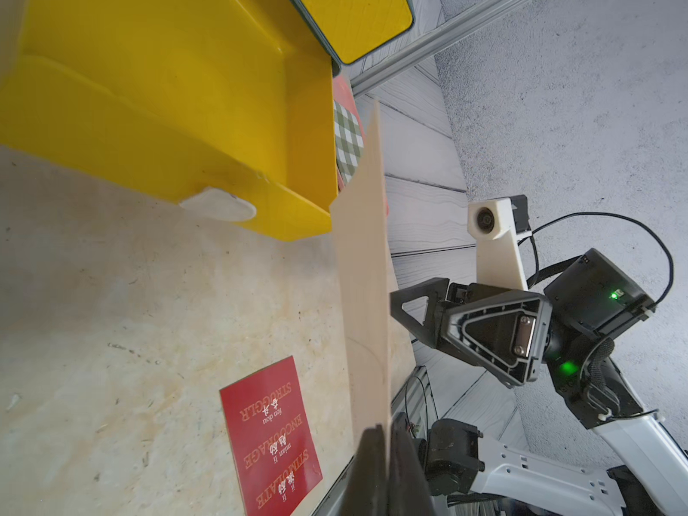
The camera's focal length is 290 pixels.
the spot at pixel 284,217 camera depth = 229 millimeters
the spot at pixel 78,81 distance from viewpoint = 113 millimeters
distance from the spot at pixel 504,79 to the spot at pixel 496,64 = 37 millimeters
